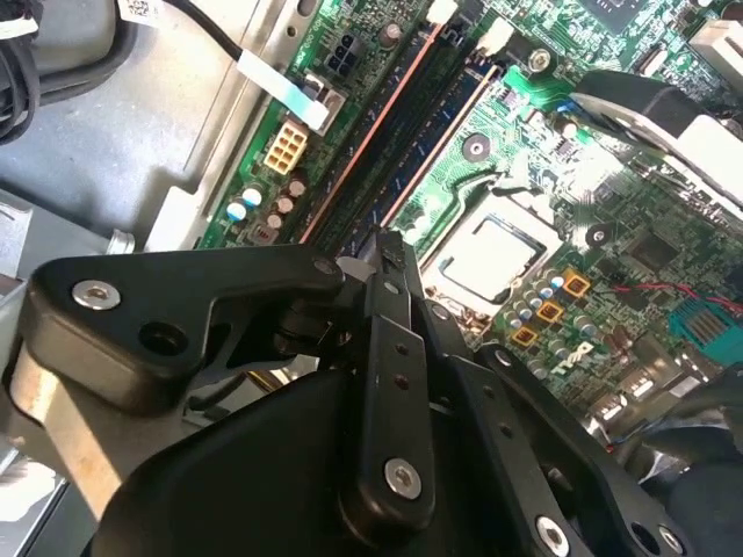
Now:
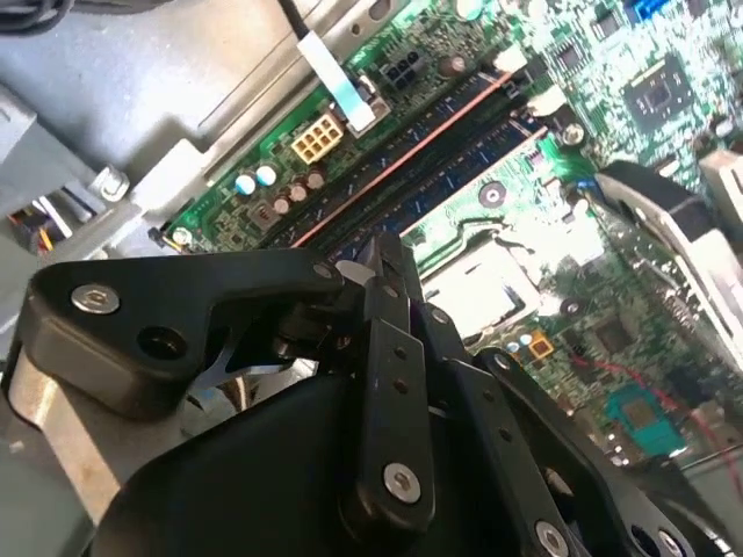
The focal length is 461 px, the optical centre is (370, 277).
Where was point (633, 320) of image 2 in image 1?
[670, 231]
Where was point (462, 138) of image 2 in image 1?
[426, 101]
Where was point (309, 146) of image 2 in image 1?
[280, 158]
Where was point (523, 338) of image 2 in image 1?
[554, 281]
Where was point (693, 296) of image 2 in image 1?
[702, 192]
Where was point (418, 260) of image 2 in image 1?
[423, 235]
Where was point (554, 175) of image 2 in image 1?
[533, 108]
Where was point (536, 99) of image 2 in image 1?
[485, 38]
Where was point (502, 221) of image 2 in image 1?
[494, 170]
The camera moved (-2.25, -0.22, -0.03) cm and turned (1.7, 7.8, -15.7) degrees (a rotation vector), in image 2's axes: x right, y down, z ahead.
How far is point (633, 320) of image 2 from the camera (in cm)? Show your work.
In image 1: (670, 231)
Lens distortion: small
Without the rotation = (670, 231) rotated by (-1.7, -7.8, 15.7) degrees = (587, 316)
Disparity in x = 587 - 633 = -46 px
Pixels from centre = 587 - 370 = 217 px
Depth = (focal length * move right - pixels from centre * move ahead) / disparity = (461 * (-2.25) - 217 * (-0.03)) / (-46) = (-1037.25 - (-6.51)) / (-46) = -1030.74 / (-46) = 22.4 cm
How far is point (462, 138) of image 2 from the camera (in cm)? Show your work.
In image 1: (426, 101)
Lens distortion: small
Without the rotation = (426, 101) rotated by (-1.7, -7.8, 15.7) degrees = (406, 131)
Disparity in x = 406 - 462 = -56 px
Pixels from centre = 406 - 370 = 36 px
Depth = (focal length * move right - pixels from centre * move ahead) / disparity = (461 * (-2.25) - 36 * (-0.03)) / (-56) = (-1037.25 - (-1.08)) / (-56) = -1036.17 / (-56) = 18.5 cm
